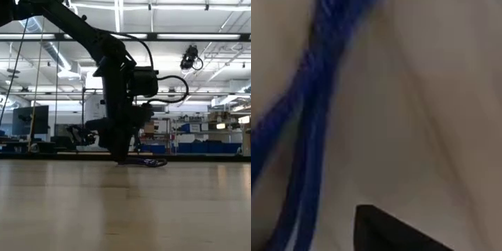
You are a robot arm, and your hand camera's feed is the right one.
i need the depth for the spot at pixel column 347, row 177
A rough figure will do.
~0.11 m

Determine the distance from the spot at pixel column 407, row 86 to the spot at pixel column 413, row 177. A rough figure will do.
~0.02 m

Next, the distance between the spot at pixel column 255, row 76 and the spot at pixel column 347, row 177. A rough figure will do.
~0.03 m

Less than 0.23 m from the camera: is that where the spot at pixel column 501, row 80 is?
yes

